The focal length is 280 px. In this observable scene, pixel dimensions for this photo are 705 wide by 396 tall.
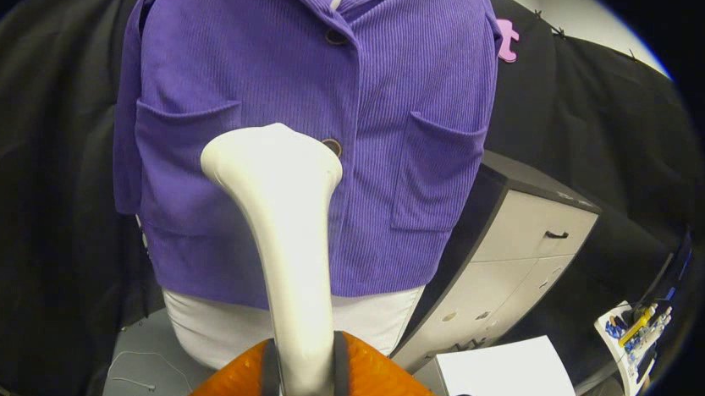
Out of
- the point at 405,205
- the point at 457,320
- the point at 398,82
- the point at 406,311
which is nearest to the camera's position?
the point at 398,82

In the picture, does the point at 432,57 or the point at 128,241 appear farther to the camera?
the point at 128,241

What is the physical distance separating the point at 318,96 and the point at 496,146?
4.000 ft

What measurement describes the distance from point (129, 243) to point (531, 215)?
1283 millimetres

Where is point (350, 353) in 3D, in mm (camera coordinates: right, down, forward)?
(2, 82, 110)

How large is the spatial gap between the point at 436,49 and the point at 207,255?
36.2 centimetres

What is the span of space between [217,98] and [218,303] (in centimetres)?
28.1

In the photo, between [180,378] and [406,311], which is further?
[180,378]

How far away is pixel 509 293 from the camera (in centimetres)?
59.6

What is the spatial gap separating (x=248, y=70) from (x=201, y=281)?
0.866 ft

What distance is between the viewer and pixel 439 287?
460 mm

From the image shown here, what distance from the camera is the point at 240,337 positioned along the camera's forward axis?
0.34m

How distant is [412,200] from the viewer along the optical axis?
30.9 cm

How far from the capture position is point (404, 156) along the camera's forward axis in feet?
0.94

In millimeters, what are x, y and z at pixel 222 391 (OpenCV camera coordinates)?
(-45, 81, 69)

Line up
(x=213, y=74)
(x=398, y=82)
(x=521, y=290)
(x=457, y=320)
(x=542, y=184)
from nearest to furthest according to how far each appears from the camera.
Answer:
(x=213, y=74), (x=398, y=82), (x=542, y=184), (x=457, y=320), (x=521, y=290)

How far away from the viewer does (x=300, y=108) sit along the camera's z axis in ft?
0.77

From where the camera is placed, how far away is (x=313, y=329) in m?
0.12

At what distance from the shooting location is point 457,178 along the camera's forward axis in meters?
0.32

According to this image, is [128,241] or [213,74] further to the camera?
[128,241]

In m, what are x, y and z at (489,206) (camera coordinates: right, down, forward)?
(0.210, 0.008, 0.387)

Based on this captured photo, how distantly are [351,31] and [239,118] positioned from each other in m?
0.14

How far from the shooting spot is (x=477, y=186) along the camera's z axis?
410 millimetres
